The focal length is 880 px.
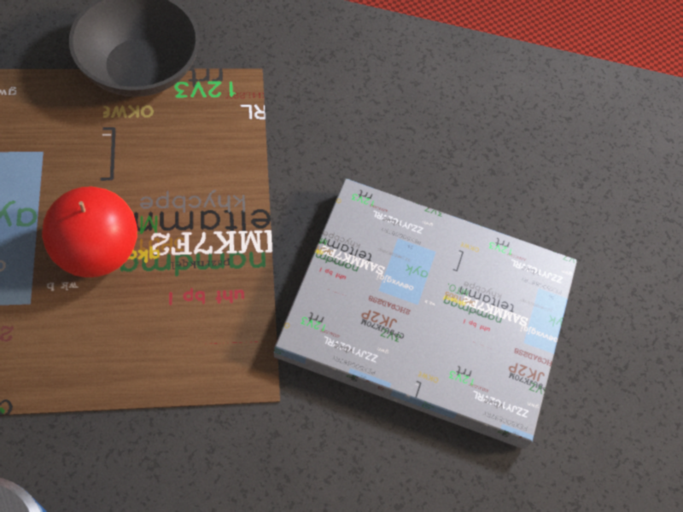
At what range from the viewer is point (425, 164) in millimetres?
695

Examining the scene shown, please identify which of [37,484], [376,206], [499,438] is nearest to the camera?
[37,484]

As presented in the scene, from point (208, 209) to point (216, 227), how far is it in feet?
0.053

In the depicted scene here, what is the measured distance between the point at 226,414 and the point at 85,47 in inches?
12.31

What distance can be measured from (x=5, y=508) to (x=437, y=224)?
349 mm

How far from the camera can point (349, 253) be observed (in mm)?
627

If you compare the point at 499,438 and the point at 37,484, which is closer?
the point at 37,484

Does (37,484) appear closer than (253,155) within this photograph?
Yes

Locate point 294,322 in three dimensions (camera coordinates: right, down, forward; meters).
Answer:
(-0.032, 0.045, 0.598)

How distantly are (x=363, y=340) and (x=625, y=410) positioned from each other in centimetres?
19.2

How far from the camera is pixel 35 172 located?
25.75 inches

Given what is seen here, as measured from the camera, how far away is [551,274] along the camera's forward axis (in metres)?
0.635

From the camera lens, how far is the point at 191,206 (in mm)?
654

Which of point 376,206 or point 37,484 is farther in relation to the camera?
point 376,206

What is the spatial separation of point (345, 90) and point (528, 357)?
267mm

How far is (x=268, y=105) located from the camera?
0.706m

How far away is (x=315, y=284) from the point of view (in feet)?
2.010

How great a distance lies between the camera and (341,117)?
2.323 feet

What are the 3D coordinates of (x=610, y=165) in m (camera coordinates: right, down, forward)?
(0.218, -0.073, 0.713)

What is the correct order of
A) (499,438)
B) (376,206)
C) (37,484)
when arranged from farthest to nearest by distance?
1. (376,206)
2. (499,438)
3. (37,484)

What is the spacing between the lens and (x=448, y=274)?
62.7 centimetres

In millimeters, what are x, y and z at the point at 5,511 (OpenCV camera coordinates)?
(-164, 125, 430)

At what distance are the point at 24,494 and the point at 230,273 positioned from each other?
23.6 centimetres
